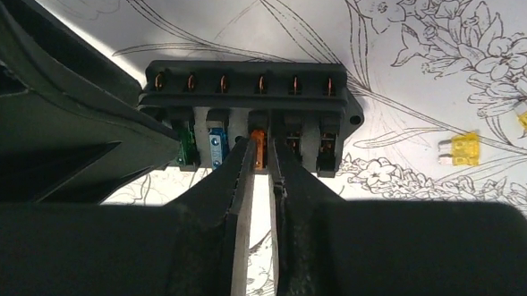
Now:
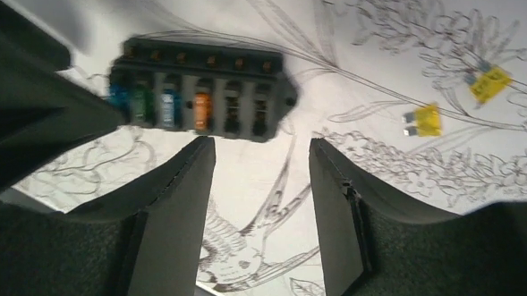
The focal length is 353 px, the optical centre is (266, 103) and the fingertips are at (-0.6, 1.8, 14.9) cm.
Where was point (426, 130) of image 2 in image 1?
[462, 159]
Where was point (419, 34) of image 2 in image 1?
[470, 57]
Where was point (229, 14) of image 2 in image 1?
[245, 27]
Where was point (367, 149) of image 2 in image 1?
[393, 176]
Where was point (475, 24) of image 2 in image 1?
out of view
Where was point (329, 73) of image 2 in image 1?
[359, 97]
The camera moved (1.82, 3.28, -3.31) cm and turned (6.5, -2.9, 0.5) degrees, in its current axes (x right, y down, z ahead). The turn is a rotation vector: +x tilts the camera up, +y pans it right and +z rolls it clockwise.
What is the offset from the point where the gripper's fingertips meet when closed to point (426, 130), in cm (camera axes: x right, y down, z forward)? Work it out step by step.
In image 1: (462, 159)
Lens distortion: small
Without the rotation = (462, 159) rotated by (-6.5, 2.9, -0.5) degrees = (492, 201)
Parallax in y = 201 - 130 = 71 px
Pixels from centre = 201 - 103 = 98 px
Depth = (focal length · move down - pixels from centre · move ahead) / parallax = (353 · 3.28 - 98 · (-3.31)) / 71 = (1157.84 - (-324.38)) / 71 = 1482.22 / 71 = 20.9 cm
Right of the camera = (x - centre x) · depth / focal length = (426 - 266) · 20.9 / 353 = 9.5 cm
Down from the camera = (y - centre y) · depth / focal length = (130 - 103) · 20.9 / 353 = 1.6 cm
Offset = (right, down, depth) - fingertips = (9.5, 1.6, 20.9) - (-0.6, 1.8, 14.9) = (10.1, -0.2, 6.0) cm
If I closed now, would that point be between the fingertips? no
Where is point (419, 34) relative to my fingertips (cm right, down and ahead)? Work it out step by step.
In image 1: (470, 57)
Lens distortion: small
Without the rotation = (470, 57) rotated by (-6.5, 2.9, -0.5) degrees = (492, 95)
Parallax in x = 492 - 419 = 73 px
Pixels from centre = 492 - 266 = 226 px
Depth = (focal length · move right - pixels from centre · move ahead) / parallax = (353 · 1.82 - 226 · (-3.31)) / 73 = (642.46 - (-748.06)) / 73 = 1390.52 / 73 = 19.0 cm
Right of the camera = (x - centre x) · depth / focal length = (419 - 266) · 19.0 / 353 = 8.2 cm
Down from the camera = (y - centre y) · depth / focal length = (34 - 103) · 19.0 / 353 = -3.7 cm
Offset = (right, down, depth) - fingertips = (8.2, -3.7, 19.0) - (-0.6, 1.8, 14.9) = (8.8, -5.5, 4.1) cm
If I closed now, would that point be between the fingertips? no
